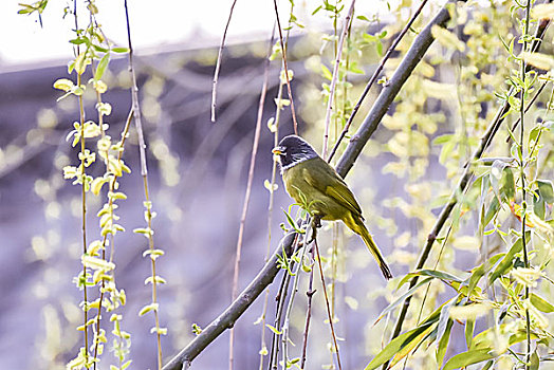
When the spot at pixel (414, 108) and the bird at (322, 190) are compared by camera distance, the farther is the spot at pixel (414, 108).
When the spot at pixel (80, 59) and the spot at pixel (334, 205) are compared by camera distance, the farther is the spot at pixel (334, 205).
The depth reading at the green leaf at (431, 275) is 1.1 metres.
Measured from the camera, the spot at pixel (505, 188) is 1.0 metres away.
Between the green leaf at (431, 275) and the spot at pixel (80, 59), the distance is 0.4 metres.
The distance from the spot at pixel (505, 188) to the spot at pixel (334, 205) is 0.3 metres.
